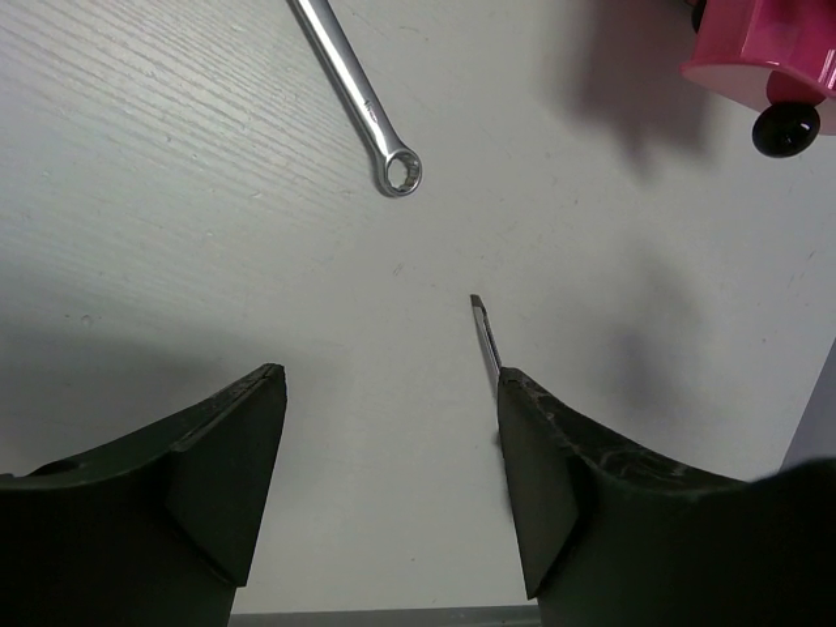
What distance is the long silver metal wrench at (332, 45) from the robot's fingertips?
156 millimeters from the fingertips.
